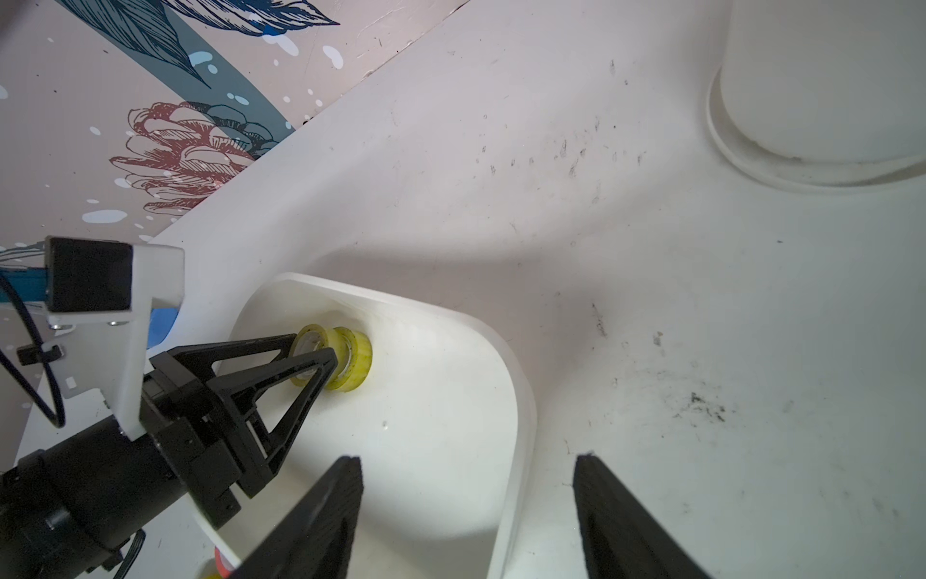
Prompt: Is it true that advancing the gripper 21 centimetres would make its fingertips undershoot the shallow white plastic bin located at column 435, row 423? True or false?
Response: False

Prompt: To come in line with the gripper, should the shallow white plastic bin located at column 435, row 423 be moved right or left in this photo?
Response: right

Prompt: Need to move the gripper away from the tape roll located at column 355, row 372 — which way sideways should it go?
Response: right

